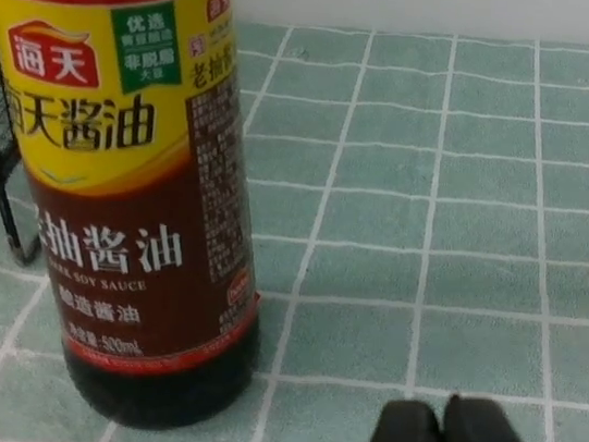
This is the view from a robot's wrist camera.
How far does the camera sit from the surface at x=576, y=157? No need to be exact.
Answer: 47 centimetres, roughly.
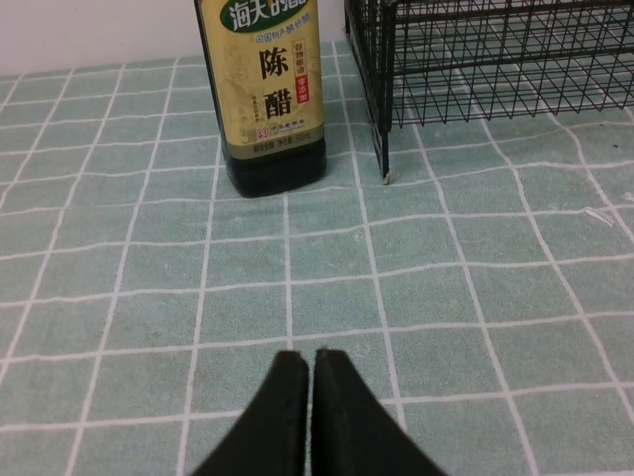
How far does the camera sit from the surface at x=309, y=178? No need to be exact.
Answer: 40 centimetres, roughly.
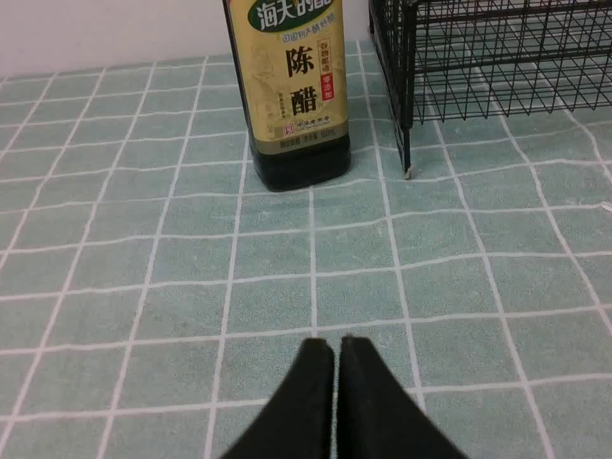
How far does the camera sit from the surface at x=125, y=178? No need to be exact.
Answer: 42 centimetres, roughly.
